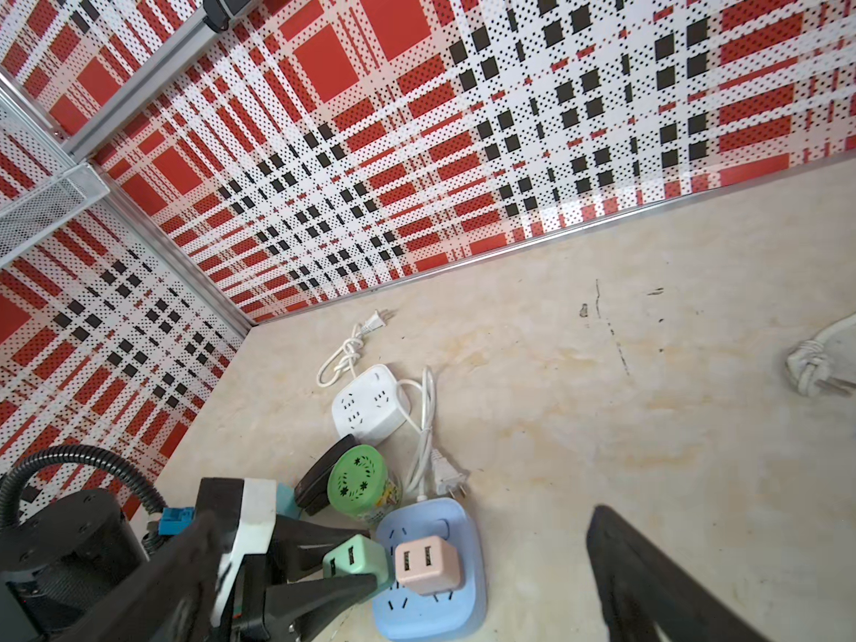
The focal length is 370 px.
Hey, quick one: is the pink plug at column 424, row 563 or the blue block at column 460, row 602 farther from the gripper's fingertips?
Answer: The blue block
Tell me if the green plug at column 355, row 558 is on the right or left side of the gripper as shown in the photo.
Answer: Left
